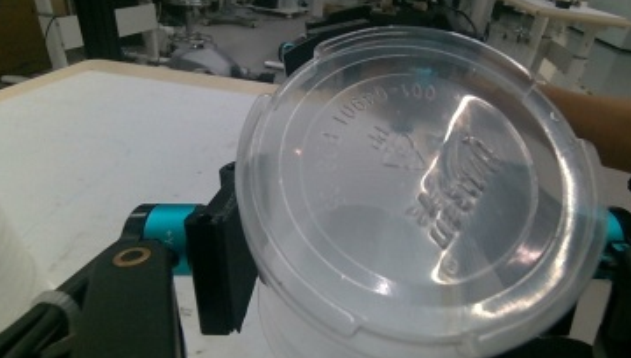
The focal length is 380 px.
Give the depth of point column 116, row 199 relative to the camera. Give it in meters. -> 0.327 m or so.
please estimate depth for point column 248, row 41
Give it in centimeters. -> Around 324.6 cm.
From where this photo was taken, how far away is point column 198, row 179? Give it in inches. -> Roughly 14.3 in.
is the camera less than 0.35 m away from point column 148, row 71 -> no
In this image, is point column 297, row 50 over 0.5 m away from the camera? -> no
